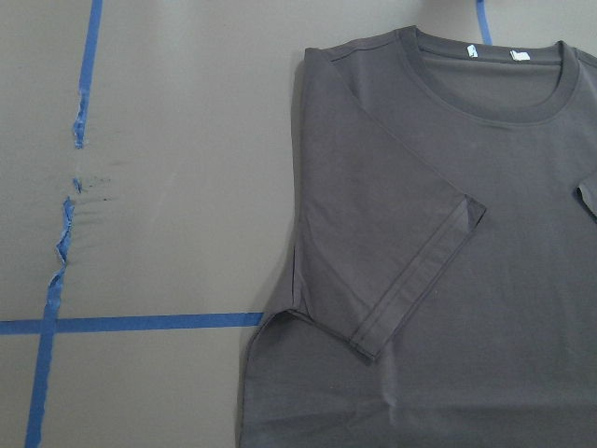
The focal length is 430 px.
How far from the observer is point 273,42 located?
425mm

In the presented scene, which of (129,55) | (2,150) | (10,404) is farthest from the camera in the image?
(129,55)

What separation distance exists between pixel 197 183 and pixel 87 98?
125mm

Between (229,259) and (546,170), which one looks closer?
(229,259)

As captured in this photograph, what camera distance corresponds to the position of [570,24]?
49.1cm

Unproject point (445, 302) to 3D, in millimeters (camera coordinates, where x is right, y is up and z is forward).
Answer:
(118, -61, 350)

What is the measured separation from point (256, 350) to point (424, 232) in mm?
171

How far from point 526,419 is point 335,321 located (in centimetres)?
16.0

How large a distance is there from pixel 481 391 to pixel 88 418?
28.2 cm

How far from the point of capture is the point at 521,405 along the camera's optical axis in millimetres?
328

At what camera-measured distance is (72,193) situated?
0.34 metres

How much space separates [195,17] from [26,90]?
6.59 inches

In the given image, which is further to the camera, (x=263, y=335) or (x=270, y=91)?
(x=270, y=91)

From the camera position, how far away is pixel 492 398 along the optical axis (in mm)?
327

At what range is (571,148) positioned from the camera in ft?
1.40

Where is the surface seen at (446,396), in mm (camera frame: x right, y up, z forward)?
(110, -126, 323)

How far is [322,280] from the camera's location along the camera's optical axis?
13.48 inches

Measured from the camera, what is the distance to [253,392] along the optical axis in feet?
1.01

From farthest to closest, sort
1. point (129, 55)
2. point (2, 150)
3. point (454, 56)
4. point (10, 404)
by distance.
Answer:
point (454, 56), point (129, 55), point (2, 150), point (10, 404)

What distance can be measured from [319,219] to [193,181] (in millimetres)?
109

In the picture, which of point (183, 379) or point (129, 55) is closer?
point (183, 379)

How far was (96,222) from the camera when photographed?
1.107 ft

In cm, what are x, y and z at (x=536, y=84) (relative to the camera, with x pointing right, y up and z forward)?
(24.8, 14.8, 45.1)
